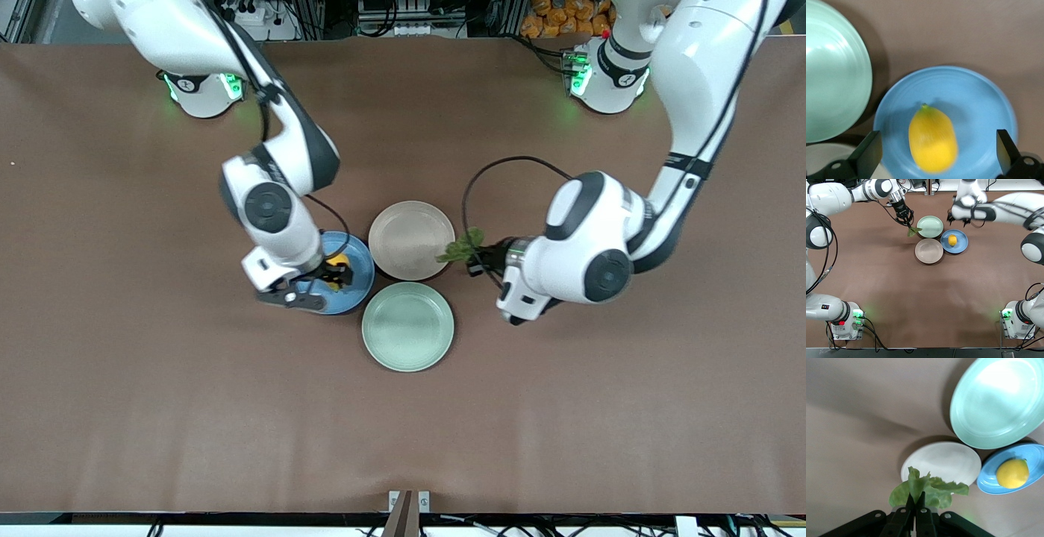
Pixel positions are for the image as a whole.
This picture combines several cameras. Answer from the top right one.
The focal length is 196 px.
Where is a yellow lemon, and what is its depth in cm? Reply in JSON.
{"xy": [932, 139], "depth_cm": 23.5}
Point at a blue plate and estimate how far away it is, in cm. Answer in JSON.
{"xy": [987, 100], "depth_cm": 28.4}
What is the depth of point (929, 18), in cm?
27.9
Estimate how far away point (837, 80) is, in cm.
28.4
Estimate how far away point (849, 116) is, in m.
0.28
